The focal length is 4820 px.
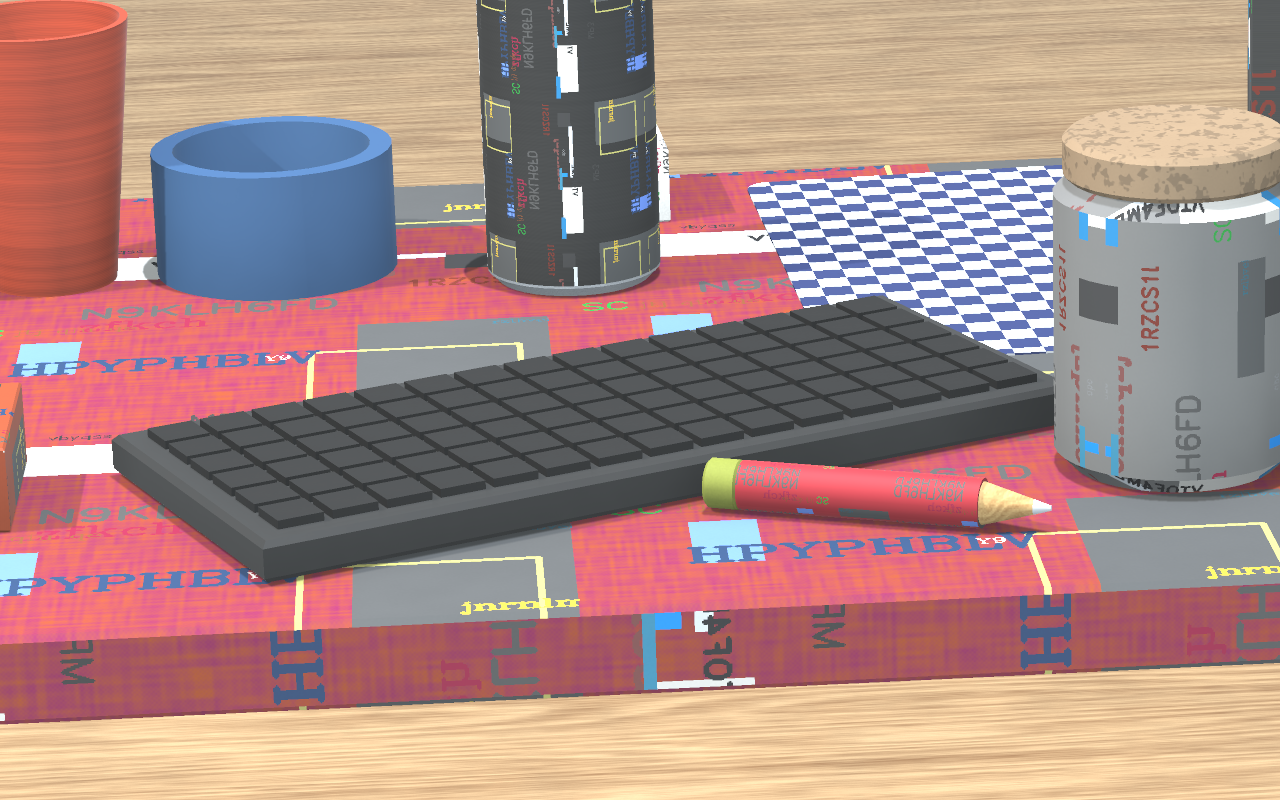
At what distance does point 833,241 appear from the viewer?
1.871 meters

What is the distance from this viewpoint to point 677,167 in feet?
14.494

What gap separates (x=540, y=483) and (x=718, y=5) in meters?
3.498

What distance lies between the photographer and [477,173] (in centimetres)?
442.0

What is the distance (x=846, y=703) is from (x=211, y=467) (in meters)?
1.588

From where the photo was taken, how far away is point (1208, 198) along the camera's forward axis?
5.069ft

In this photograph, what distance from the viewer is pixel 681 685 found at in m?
1.499

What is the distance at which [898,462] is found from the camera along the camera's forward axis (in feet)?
5.302

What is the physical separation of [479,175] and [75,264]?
258.5 centimetres

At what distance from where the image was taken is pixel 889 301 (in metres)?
1.743

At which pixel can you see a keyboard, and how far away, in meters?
(576, 433), 1.600 meters

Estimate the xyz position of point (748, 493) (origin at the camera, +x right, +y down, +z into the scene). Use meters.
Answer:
(0.035, 0.030, 1.565)

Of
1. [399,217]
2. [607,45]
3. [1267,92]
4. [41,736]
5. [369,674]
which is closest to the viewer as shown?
[369,674]

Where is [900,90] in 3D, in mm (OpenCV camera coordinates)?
(252, -300, 4663)

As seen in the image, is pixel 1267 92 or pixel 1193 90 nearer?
pixel 1267 92

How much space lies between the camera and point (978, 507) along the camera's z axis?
1542mm

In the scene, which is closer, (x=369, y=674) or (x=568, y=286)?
(x=369, y=674)

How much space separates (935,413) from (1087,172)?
11.0 centimetres
